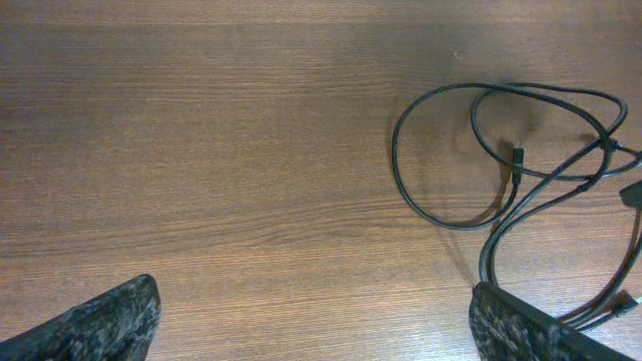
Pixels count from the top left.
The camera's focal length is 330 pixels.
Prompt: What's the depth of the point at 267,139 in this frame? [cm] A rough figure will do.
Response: Measured from the camera, the point at 267,139 is 38 centimetres away.

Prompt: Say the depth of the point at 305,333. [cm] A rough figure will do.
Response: The estimated depth of the point at 305,333 from the camera is 34 centimetres.

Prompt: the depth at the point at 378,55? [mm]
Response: The range from the camera to the point at 378,55 is 419 millimetres.

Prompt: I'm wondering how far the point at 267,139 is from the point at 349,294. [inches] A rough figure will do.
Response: The segment joining the point at 349,294 and the point at 267,139 has a length of 8 inches.

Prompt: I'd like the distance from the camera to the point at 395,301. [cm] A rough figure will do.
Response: From the viewpoint of this photo, the point at 395,301 is 35 centimetres away.

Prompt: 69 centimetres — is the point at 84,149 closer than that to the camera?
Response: Yes

